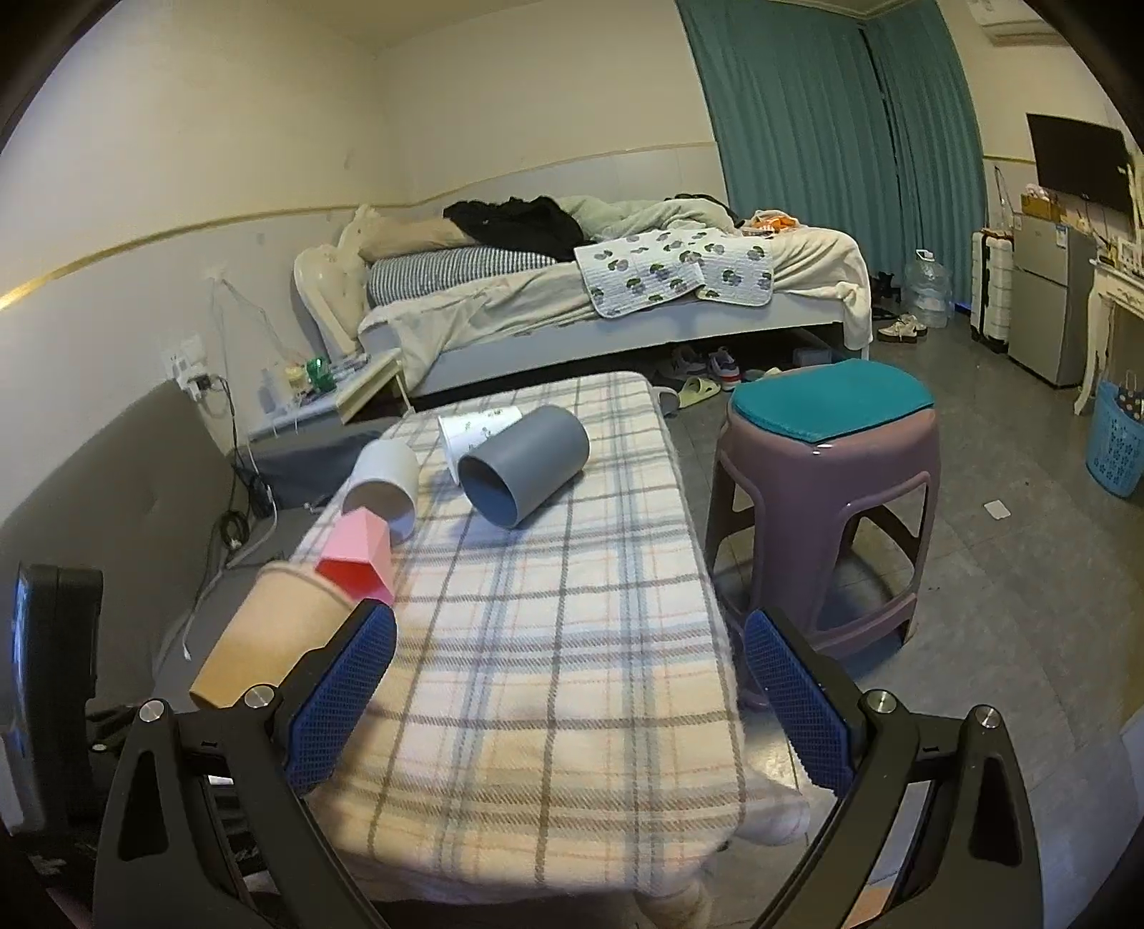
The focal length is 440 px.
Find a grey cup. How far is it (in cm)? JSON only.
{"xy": [523, 465], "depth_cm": 34.3}
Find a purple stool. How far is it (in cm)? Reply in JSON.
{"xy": [830, 494], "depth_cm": 45.5}
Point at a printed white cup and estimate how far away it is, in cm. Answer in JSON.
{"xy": [472, 429], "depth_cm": 42.1}
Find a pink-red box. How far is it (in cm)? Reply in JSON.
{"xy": [358, 554], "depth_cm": 28.1}
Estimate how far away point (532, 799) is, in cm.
17.5
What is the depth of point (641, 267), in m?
1.366
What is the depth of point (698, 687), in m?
0.209
